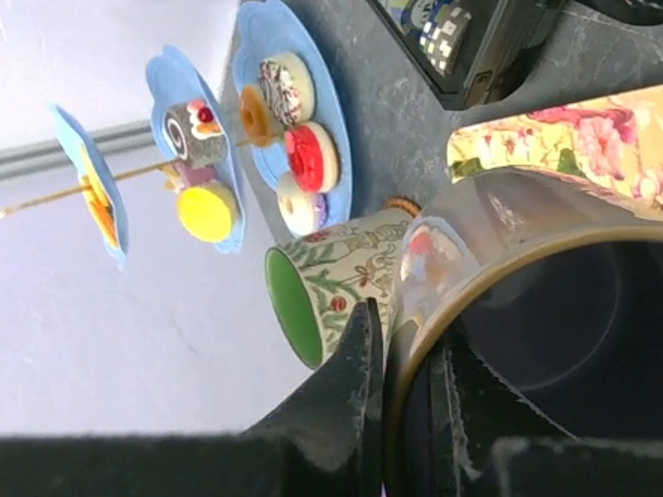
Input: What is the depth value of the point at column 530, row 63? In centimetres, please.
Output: 33.4 centimetres
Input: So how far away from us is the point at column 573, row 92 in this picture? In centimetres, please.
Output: 33.0 centimetres
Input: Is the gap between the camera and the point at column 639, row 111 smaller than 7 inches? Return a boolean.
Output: False
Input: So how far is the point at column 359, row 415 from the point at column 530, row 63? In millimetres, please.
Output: 296 millimetres
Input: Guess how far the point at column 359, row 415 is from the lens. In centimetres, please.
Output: 8.4 centimetres
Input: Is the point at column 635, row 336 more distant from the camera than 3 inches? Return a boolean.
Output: True
